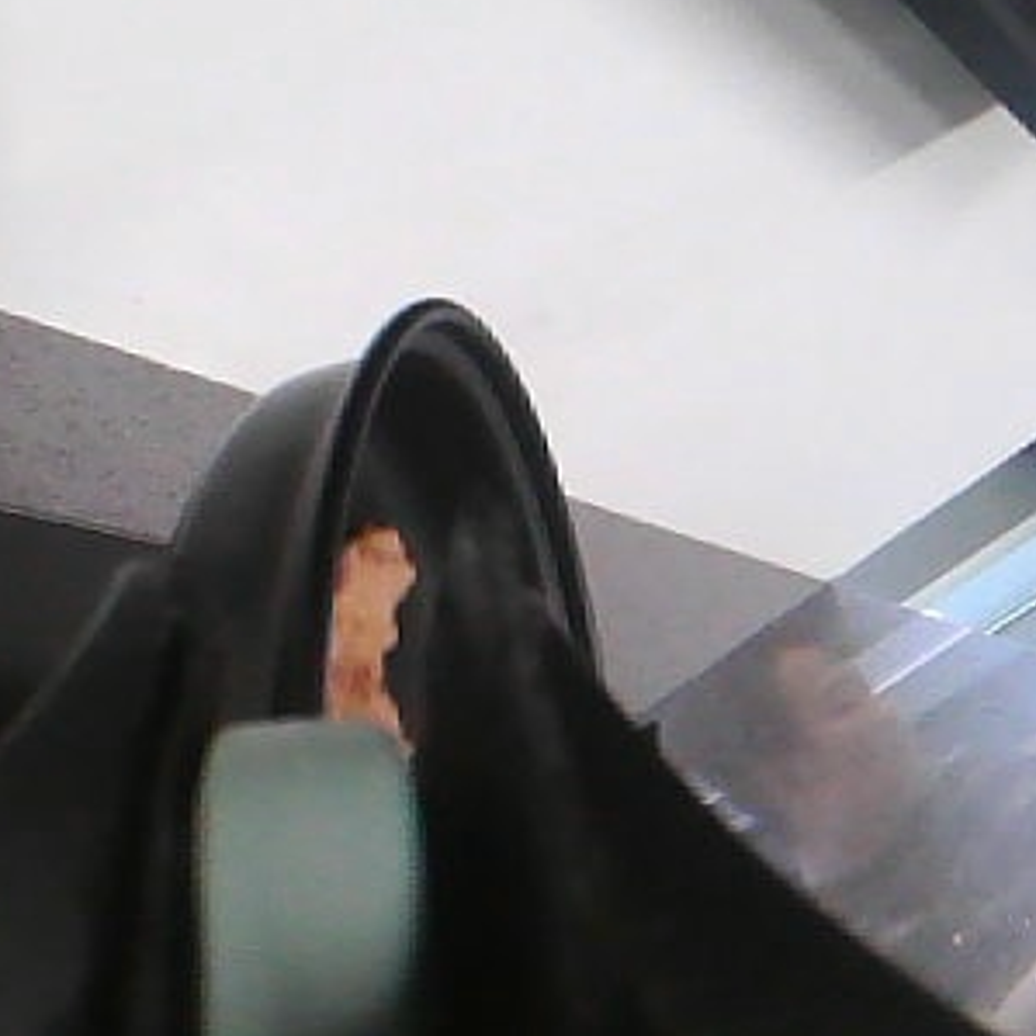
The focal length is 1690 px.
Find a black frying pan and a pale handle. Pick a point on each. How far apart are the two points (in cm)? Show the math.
Black frying pan: pixel (431, 493), depth ≈ 24.5 cm
Pale handle: pixel (310, 947), depth ≈ 8.7 cm
Offset in the image plane ≈ 1.5 cm
Depth offset = 24.5 − 8.7 = 15.8 cm
Distance = √(offset in the image plane² + depth offset²) = √(1.5² + 15.8²) = 15.9 cm
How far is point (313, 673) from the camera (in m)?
0.136
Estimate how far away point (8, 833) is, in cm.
8.3
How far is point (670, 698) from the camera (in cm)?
86.4
